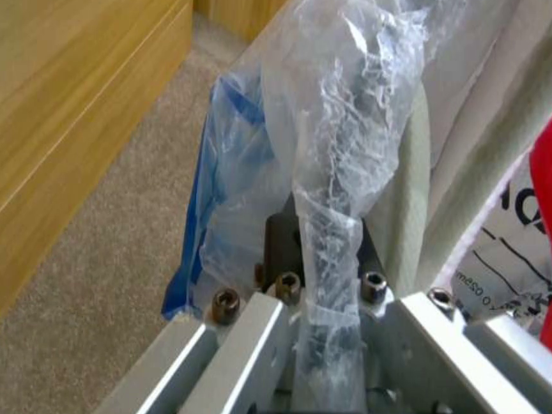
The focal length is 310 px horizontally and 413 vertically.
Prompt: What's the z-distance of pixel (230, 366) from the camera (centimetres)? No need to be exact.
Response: 7 cm

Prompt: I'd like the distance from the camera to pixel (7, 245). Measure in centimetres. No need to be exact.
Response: 30 cm

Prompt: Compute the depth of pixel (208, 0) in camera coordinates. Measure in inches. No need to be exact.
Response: 23 in

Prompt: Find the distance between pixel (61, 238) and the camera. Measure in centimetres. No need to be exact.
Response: 36 cm

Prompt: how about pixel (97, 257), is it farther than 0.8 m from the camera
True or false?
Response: false

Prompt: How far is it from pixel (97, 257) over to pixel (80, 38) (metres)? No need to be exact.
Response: 0.24 m

